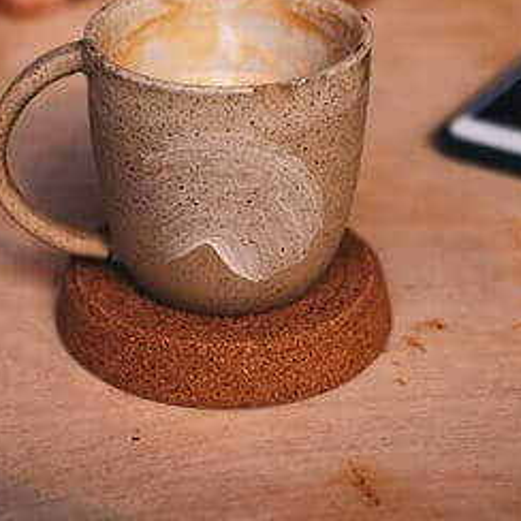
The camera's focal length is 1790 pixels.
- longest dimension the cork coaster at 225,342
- 94 millimeters
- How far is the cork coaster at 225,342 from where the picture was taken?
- 514 millimeters
